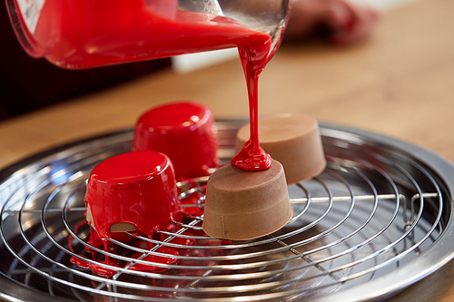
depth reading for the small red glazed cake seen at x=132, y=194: 22.9 inches
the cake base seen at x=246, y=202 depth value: 22.0 inches
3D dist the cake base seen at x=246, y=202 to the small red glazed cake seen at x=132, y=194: 3.5 inches
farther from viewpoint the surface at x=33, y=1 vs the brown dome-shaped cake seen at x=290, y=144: The brown dome-shaped cake seen at x=290, y=144
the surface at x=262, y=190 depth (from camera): 22.1 inches
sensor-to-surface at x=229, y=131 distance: 31.1 inches
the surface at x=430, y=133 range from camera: 30.8 inches
